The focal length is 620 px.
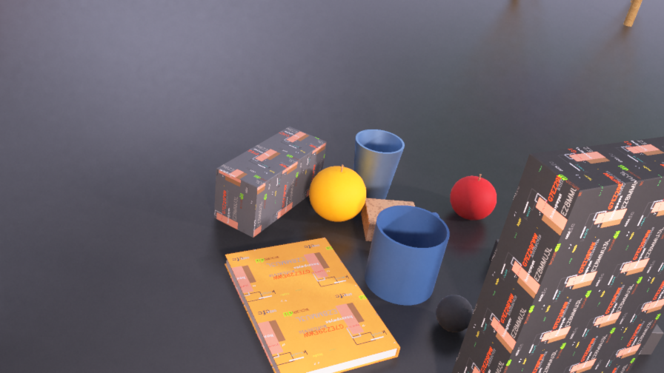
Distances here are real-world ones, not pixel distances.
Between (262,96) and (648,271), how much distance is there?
0.806 metres

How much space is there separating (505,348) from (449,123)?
2.402 feet

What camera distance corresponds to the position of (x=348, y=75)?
134.7 cm

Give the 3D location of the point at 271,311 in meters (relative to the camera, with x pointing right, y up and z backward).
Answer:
(-0.067, -0.140, -0.689)

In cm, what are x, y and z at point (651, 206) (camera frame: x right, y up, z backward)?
(25.4, -1.6, -49.1)

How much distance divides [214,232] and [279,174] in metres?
0.116

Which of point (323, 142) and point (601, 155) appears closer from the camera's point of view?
point (601, 155)

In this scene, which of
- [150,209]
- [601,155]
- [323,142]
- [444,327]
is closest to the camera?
[601,155]

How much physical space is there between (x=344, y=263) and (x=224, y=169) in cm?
19.8

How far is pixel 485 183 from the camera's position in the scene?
904 millimetres

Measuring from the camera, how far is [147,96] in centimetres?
112.7

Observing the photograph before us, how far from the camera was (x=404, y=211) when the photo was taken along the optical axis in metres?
0.781

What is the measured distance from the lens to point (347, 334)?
67.6cm

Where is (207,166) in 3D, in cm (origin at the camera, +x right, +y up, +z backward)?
(-19.3, 3.1, -95.5)

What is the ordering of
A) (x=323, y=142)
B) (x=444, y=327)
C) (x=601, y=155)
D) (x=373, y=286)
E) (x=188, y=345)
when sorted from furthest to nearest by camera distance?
(x=323, y=142) → (x=373, y=286) → (x=444, y=327) → (x=188, y=345) → (x=601, y=155)

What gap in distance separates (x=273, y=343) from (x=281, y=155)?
0.959 feet

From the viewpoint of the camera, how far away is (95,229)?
2.598 ft

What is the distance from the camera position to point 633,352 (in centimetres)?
63.6

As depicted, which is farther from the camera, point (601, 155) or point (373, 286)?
point (373, 286)

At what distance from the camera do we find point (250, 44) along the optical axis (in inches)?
56.04

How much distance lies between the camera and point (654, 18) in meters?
2.189

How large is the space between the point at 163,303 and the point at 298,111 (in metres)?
0.553
